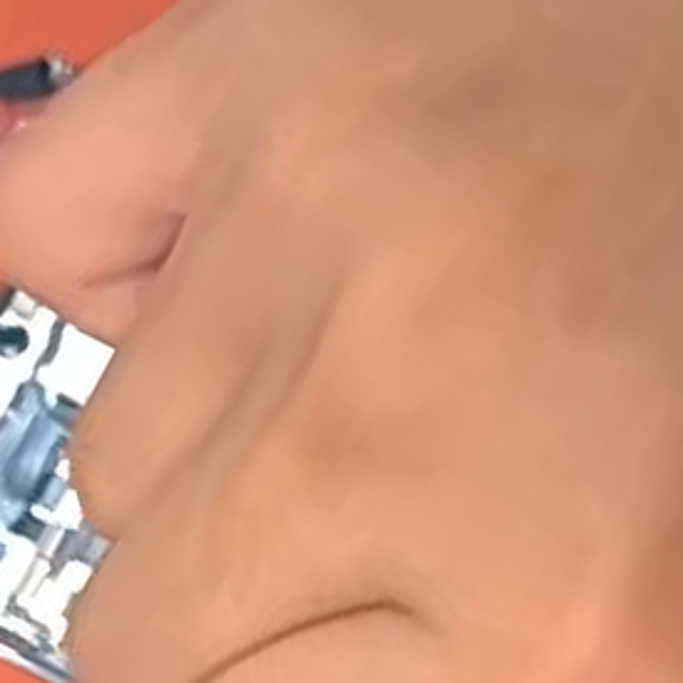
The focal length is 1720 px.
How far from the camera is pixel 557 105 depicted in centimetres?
13.7

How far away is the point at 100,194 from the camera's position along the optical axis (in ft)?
0.546

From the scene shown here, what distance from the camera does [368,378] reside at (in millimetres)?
133

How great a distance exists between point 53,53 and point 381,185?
17.7 cm

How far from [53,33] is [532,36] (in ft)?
0.579

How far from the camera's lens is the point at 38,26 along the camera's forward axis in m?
0.304

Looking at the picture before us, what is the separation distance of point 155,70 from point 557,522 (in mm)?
62

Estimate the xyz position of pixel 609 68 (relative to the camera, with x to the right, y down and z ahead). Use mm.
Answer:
(22, -22, 138)

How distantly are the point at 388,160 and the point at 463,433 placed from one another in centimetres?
2.4

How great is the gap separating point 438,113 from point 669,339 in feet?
0.087

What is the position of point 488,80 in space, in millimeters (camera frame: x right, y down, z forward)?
(12, -21, 140)

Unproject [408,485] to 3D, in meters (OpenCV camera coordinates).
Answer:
(0.005, 0.011, 0.131)

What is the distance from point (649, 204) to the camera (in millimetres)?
133

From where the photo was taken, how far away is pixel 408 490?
5.14 inches

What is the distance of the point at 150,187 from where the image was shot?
6.50 inches

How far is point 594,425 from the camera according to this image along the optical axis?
127 millimetres

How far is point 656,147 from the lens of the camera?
0.135 metres
